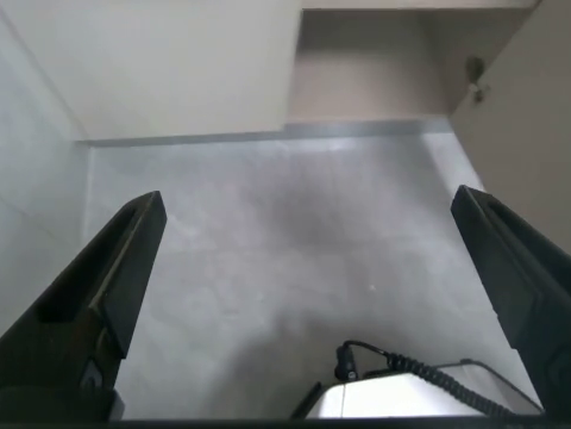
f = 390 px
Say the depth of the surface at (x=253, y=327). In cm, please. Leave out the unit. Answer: 76.1
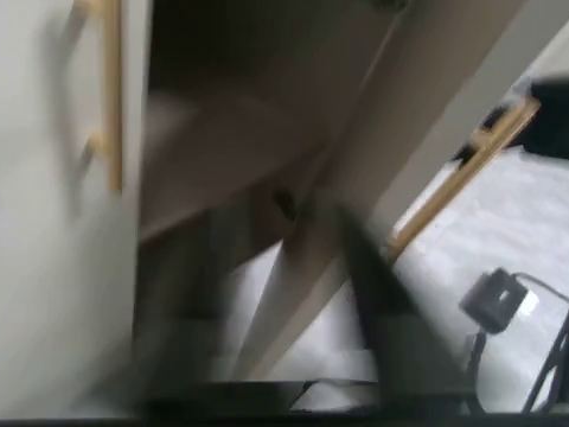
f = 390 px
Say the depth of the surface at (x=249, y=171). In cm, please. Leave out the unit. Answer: 53.7
